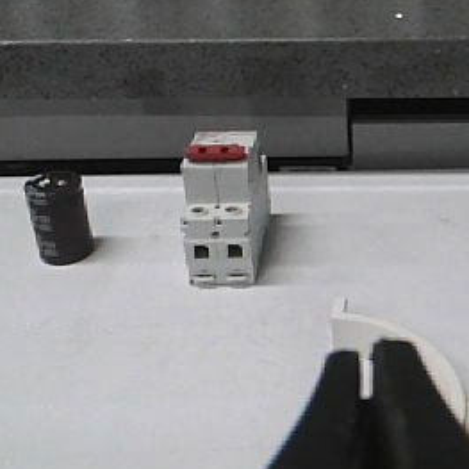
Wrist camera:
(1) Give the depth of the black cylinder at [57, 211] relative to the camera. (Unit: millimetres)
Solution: 482 millimetres
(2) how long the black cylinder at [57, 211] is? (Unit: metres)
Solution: 0.052 metres
